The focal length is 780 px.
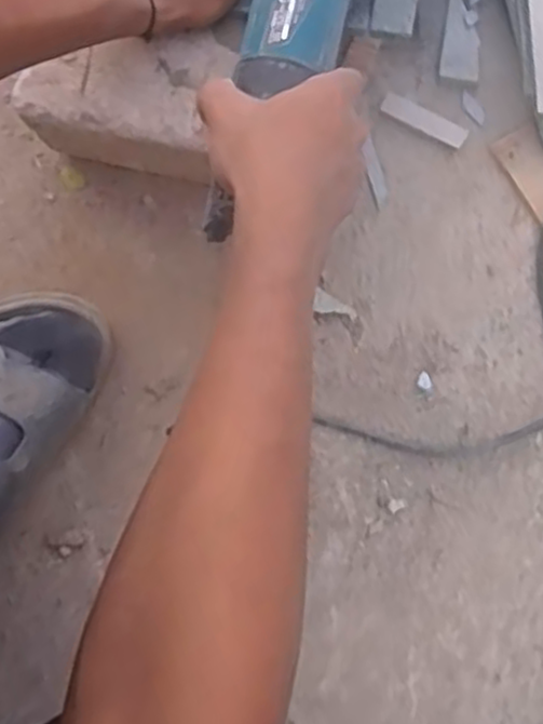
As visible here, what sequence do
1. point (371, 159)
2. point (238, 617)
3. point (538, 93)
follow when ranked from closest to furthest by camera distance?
point (238, 617) → point (538, 93) → point (371, 159)

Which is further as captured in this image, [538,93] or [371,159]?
[371,159]

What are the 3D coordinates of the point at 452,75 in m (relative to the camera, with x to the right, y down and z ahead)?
(0.147, -0.231, 0.586)

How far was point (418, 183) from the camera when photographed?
590mm

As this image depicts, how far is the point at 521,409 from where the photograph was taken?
57.5cm

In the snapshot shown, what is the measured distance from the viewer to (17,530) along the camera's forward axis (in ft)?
1.978

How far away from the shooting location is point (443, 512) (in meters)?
0.577

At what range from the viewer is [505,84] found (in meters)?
0.574

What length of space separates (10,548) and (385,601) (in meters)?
0.266

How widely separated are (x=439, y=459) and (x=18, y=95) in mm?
389

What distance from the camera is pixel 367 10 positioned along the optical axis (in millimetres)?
485

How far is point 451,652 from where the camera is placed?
575 millimetres

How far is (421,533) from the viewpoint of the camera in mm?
577

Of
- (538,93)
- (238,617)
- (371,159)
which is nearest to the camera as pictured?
(238,617)

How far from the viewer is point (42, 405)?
1.811 feet

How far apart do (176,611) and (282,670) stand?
0.134 feet

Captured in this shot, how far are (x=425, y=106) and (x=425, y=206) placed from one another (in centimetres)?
8.5

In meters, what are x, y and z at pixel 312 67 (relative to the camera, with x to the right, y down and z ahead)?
(0.023, -0.168, 0.418)

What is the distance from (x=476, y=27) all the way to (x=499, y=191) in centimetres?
13.7

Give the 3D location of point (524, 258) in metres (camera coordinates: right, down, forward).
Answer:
(0.195, -0.080, 0.579)

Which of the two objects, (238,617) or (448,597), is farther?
(448,597)

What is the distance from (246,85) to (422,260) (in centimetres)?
22.7
